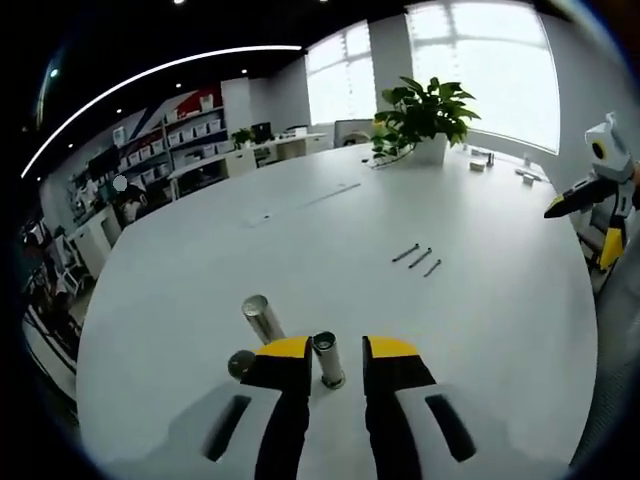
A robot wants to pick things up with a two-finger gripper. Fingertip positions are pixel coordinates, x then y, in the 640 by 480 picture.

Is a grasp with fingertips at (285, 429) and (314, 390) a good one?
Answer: No

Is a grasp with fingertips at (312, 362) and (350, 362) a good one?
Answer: Yes

